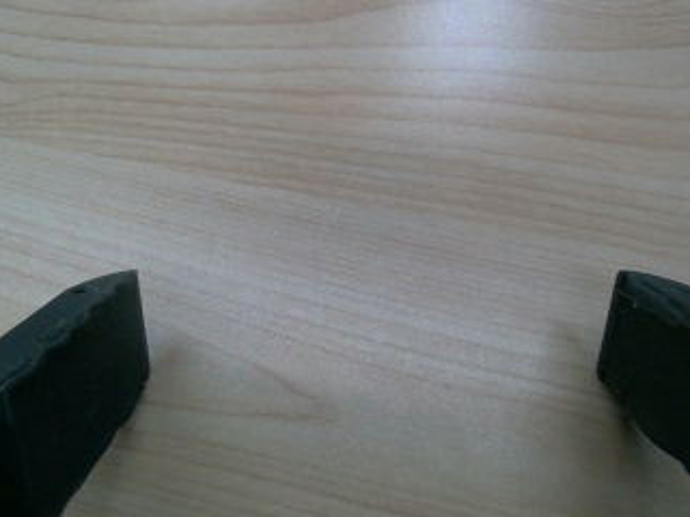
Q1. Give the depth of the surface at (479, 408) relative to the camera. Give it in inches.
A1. It's 3.7 in away.

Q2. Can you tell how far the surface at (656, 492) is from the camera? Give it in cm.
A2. I'd say 8.9 cm.

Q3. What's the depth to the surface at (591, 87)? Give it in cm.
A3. Depth: 13.5 cm.

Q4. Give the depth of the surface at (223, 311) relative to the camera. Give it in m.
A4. 0.103 m, roughly.

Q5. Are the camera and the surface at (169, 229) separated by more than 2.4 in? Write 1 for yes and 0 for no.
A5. 1

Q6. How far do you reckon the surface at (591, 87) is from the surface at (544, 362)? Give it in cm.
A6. Roughly 8.4 cm in a straight line.

